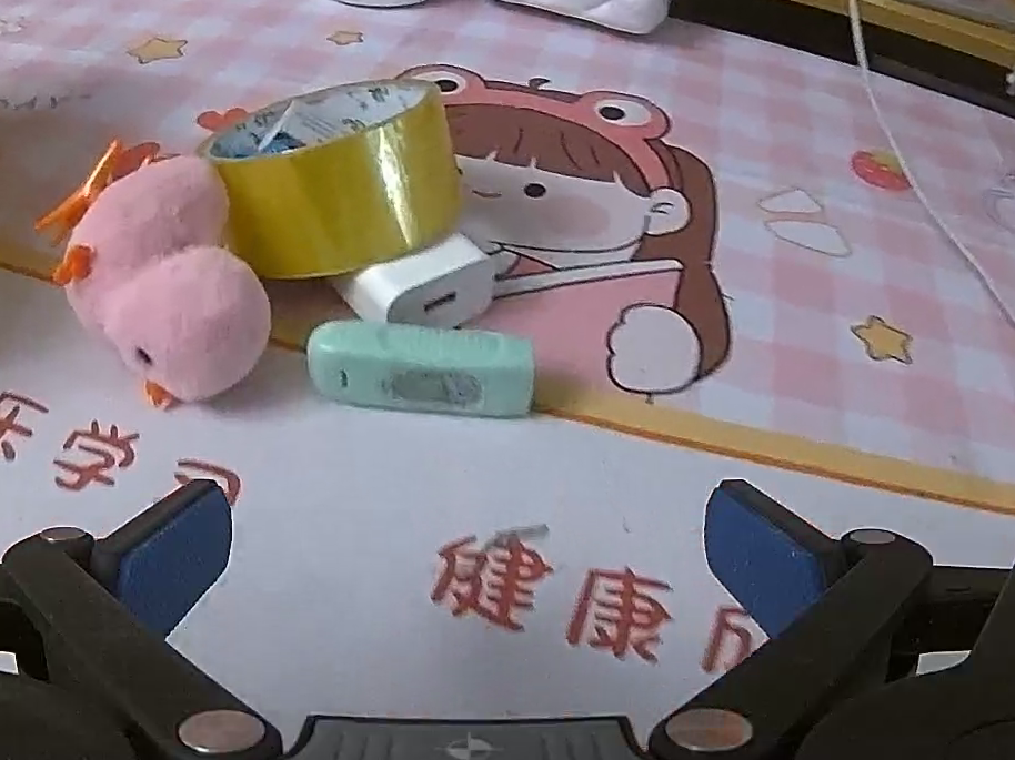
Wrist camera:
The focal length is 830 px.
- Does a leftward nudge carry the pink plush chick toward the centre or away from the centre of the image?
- Away from the centre.
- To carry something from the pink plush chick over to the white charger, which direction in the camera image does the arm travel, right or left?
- Right.
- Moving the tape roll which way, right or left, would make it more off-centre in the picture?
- Left.
